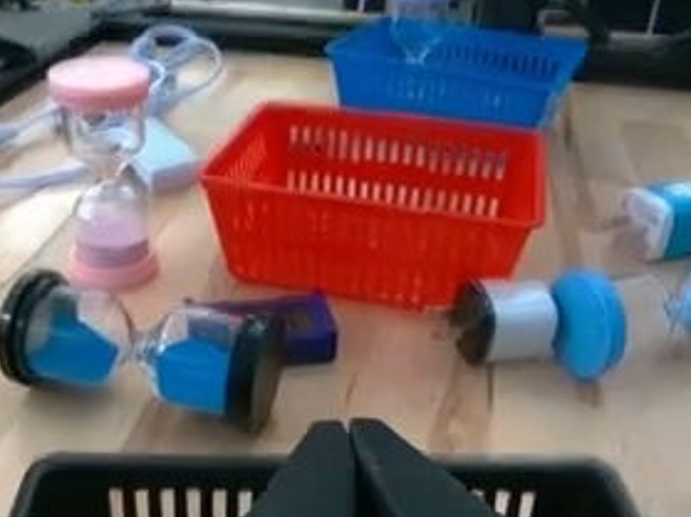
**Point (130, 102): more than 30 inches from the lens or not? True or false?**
False

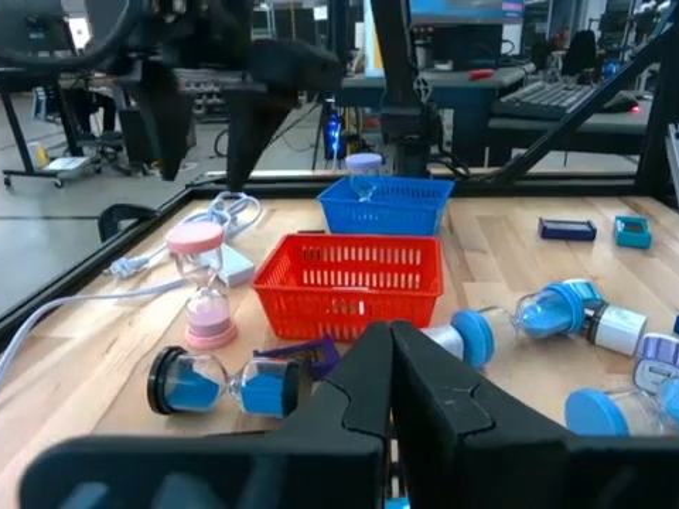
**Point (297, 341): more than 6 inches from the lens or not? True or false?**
True

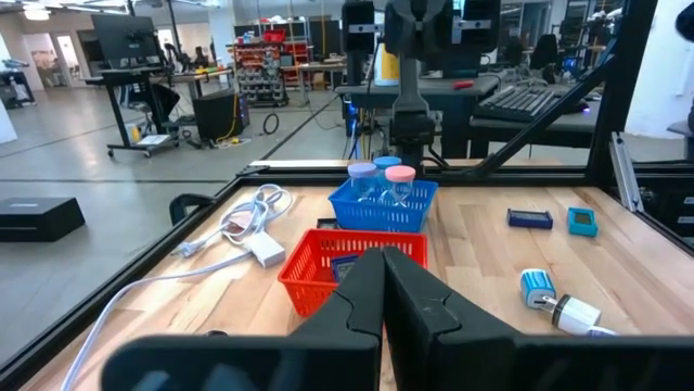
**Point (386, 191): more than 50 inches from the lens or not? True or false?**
False

